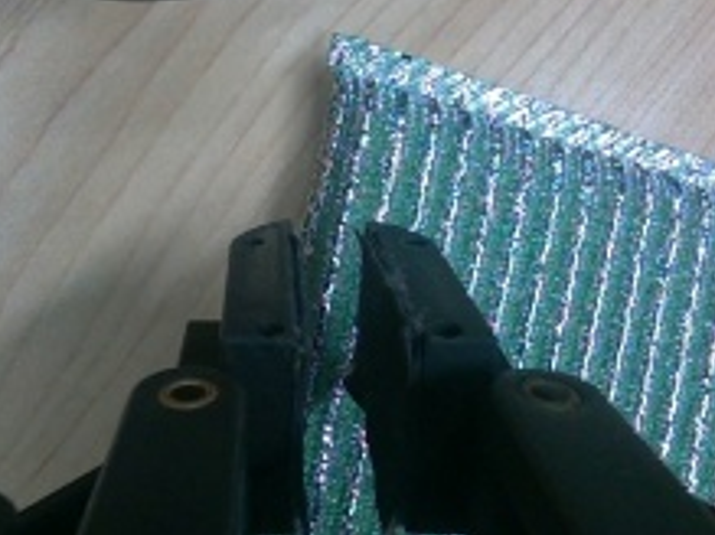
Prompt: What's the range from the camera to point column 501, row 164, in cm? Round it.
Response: I'd estimate 13 cm.

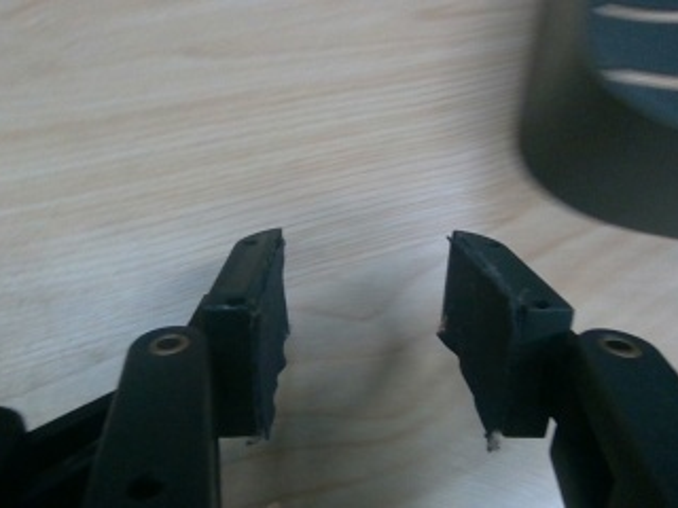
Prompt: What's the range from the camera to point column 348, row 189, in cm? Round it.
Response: I'd estimate 13 cm.

